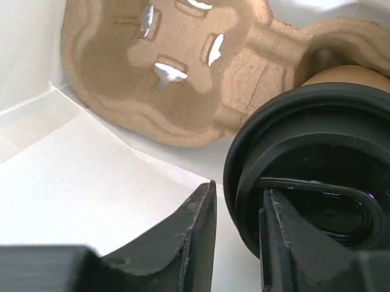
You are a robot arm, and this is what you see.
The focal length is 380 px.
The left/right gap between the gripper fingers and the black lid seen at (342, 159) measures 0.037m to the right.
